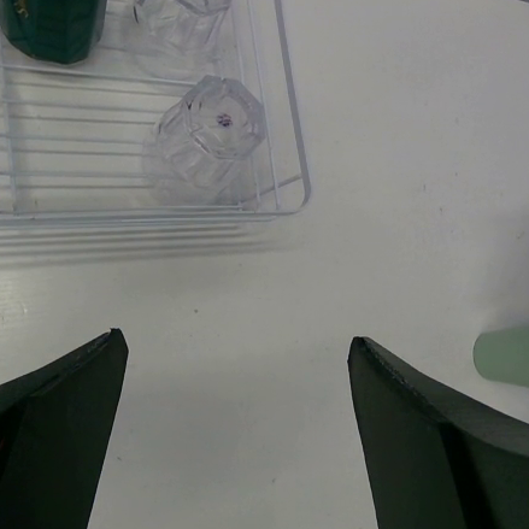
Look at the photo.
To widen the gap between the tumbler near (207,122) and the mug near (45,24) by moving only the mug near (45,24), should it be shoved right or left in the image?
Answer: Left.
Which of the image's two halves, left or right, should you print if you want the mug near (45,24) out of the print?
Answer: Right.
